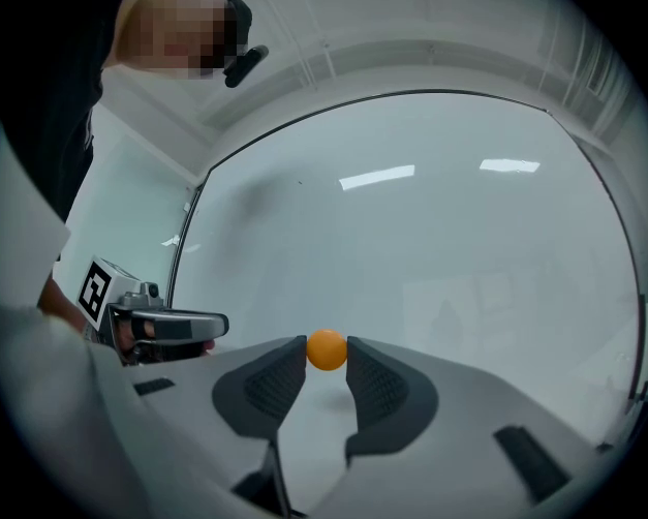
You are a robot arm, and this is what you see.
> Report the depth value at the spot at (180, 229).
117.5 cm.
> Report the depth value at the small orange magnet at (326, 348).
9.7 cm.
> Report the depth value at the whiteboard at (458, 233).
14.4 cm.
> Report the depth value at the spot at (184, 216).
120.8 cm.
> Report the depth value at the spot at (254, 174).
32.0 cm.
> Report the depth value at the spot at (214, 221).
32.9 cm.
